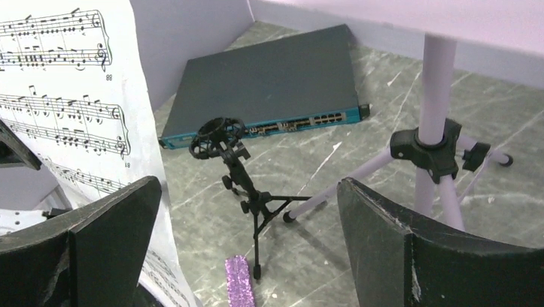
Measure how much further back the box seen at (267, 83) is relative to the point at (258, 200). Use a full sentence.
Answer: Along the depth axis, the box seen at (267, 83) lies beyond the point at (258, 200) by 231 millimetres.
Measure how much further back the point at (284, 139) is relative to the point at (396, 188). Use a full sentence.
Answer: Along the depth axis, the point at (284, 139) lies beyond the point at (396, 188) by 136 millimetres.
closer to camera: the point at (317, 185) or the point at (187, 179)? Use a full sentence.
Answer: Looking at the point at (317, 185) and the point at (187, 179), what sits nearer the lens is the point at (317, 185).
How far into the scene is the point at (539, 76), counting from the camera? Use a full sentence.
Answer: In camera coordinates, the point at (539, 76) has a depth of 582 millimetres.
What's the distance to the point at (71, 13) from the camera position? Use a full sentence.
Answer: Looking through the camera, the point at (71, 13) is about 132 millimetres away.
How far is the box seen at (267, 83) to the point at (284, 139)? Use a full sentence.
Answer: Measured in 3D, the distance from the box seen at (267, 83) to the point at (284, 139) is 147 millimetres.
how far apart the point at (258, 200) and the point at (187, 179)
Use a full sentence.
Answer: Going straight from the point at (258, 200) to the point at (187, 179) covers 248 millimetres.
